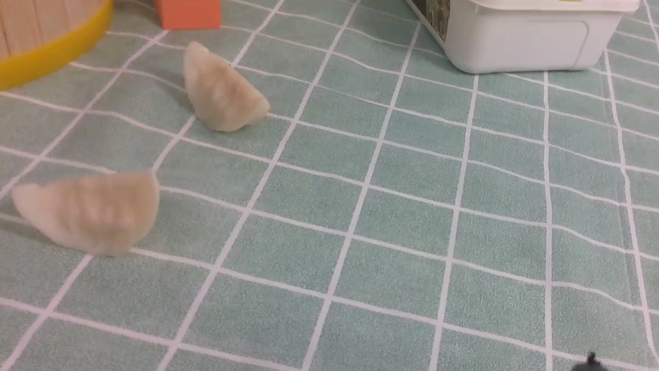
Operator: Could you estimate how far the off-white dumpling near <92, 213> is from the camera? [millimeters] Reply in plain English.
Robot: The off-white dumpling near <92, 213> is at a depth of 258 mm.
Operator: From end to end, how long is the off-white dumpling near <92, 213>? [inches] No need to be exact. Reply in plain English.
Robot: The estimate for the length of the off-white dumpling near <92, 213> is 2 in.
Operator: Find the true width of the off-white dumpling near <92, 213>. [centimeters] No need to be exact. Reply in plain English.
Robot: The real-world width of the off-white dumpling near <92, 213> is close to 3 cm.
